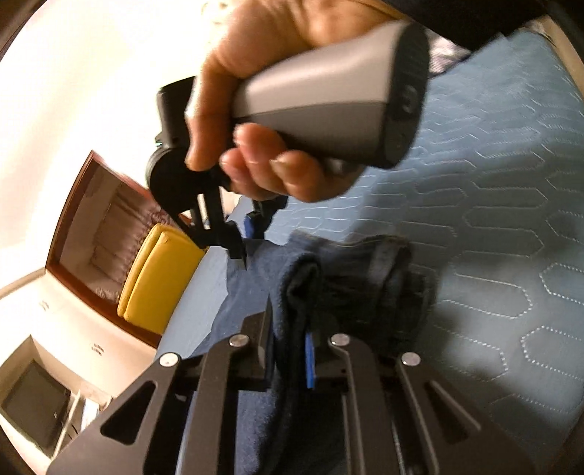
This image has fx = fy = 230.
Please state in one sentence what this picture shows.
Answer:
The picture shows a hand holding a grey and black device above dark blue fabric on a quilted blue-grey surface, with dark gripper fingers in the foreground.
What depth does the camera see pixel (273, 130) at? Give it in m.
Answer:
0.08
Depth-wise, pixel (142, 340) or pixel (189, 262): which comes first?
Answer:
pixel (189, 262)
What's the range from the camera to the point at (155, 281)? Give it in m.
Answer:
1.50
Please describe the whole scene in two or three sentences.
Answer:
The view is tilted and shows a quilted blue-grey surface, resembling a bed, with a bunched dark blue fabric item lying on it. A hand reaches in from the top holding a grey and black handheld device, the dark tip of which is close to the fabric, while dark ribbed gripper fingers are visible at the bottom. In the background there are pale walls, a wooden-framed structure and a bright yellow cushion-like object.
